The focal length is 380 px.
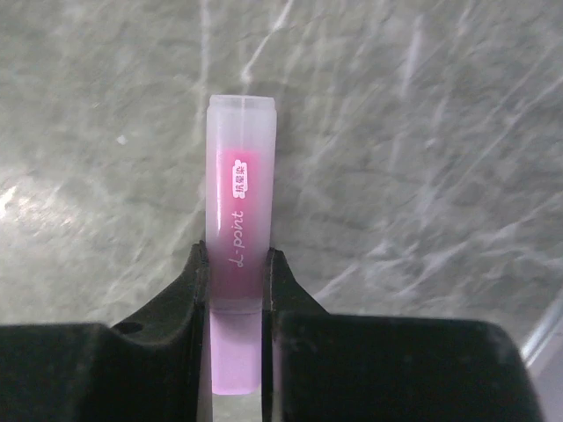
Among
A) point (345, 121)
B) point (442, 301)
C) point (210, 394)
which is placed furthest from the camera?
point (442, 301)

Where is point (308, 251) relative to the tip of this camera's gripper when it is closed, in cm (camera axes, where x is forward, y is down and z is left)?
(0.8, -0.2, -2.5)

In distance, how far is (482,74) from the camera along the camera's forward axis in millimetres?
141

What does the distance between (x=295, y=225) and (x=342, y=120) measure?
0.144 feet

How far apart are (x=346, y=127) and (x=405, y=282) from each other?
0.238 feet

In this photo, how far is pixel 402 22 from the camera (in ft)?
0.43

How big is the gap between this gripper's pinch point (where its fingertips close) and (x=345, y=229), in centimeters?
4.1

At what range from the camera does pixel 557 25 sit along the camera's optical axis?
0.14m

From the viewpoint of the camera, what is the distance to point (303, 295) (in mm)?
95

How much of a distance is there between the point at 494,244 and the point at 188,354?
0.14 meters

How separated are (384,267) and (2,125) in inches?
6.14

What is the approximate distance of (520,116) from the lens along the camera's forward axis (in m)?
0.15

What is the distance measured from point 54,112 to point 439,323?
0.14 meters

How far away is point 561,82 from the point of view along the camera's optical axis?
0.475 feet

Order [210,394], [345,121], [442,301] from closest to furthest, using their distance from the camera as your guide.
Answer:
1. [210,394]
2. [345,121]
3. [442,301]

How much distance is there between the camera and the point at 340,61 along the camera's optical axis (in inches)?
5.28

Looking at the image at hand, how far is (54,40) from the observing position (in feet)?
0.40

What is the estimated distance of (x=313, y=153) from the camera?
0.14m

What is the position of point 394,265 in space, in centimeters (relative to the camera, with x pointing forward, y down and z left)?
(16.3, 2.3, -4.7)

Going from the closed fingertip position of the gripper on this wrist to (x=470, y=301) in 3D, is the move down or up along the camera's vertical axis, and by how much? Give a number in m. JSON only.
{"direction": "down", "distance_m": 0.022}

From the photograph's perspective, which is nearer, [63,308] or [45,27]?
[45,27]

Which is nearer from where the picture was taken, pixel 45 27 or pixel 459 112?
pixel 45 27

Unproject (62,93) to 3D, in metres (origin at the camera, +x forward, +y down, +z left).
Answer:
(0.128, -0.041, 0.076)

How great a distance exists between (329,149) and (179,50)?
63 millimetres

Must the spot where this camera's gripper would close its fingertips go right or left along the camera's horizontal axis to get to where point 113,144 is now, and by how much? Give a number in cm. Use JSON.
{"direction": "left", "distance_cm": 4.7}

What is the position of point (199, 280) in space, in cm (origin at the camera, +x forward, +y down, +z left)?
(10.6, 1.9, 2.3)

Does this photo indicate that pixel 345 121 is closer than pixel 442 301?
Yes
